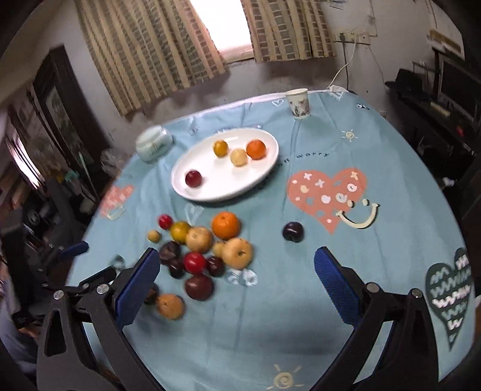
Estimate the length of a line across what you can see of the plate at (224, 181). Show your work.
Real size ≈ 24.8 cm
Edges: (172, 186), (278, 144)
Size in pixels = sqrt((278 - 172)^2 + (186 - 144)^2) = 114 px
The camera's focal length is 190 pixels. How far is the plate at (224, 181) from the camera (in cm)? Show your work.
Depth = focal length * real size / size in pixels = 190 * 24.8 / 114 = 41.3 cm
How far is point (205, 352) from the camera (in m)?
0.18
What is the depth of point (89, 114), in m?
1.11
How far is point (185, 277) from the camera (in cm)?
26.9
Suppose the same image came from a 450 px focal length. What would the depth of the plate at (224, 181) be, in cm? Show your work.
Depth = focal length * real size / size in pixels = 450 * 24.8 / 114 = 97.9 cm
